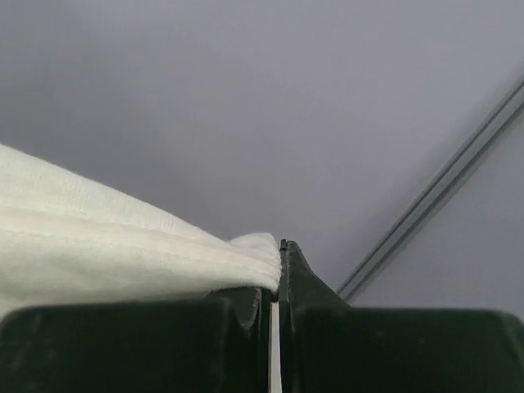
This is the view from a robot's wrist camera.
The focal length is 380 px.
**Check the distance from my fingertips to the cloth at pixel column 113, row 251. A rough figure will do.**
0.07 m

